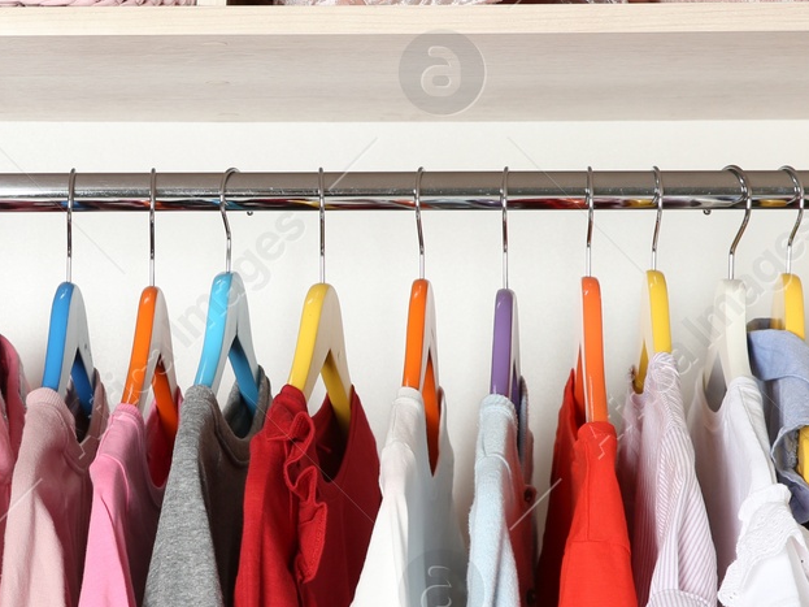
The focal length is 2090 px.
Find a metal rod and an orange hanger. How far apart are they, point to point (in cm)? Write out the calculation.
Metal rod: pixel (238, 194), depth: about 147.2 cm
Orange hanger: pixel (422, 339), depth: about 143.4 cm
Gap across the image: about 16.2 cm
Depth gap = 147.2 - 143.4 = 3.8 cm
Straight-line distance = sqrt(gap across the image^2 + depth gap^2) = sqrt(16.2^2 + 3.8^2) = 16.6 cm
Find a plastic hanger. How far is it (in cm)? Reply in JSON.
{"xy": [796, 325], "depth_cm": 144.2}
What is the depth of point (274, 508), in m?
1.304
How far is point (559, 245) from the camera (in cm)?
164.2
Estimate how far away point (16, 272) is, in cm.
166.7
